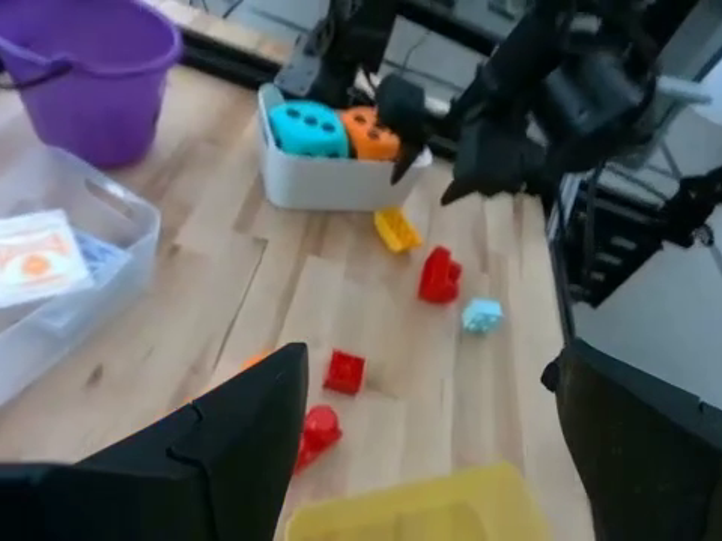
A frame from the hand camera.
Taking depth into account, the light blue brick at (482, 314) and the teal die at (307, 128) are 283 mm apart.
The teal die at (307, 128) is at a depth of 552 mm.
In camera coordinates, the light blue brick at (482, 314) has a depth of 517 mm.
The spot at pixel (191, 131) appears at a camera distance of 620 mm.
